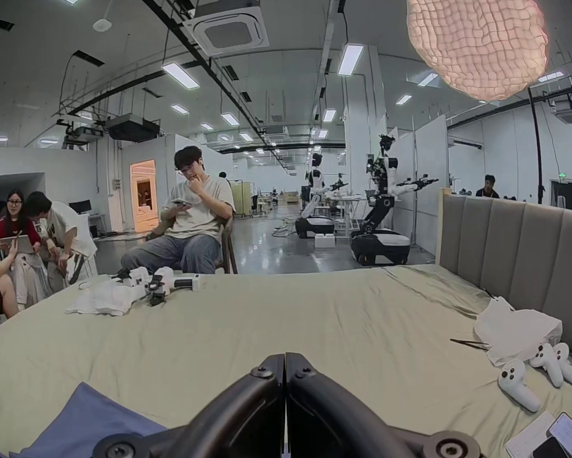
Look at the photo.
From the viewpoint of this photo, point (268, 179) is 7.41 m away.
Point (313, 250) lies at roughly 3.43 m from the camera.
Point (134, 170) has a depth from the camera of 6.66 m.
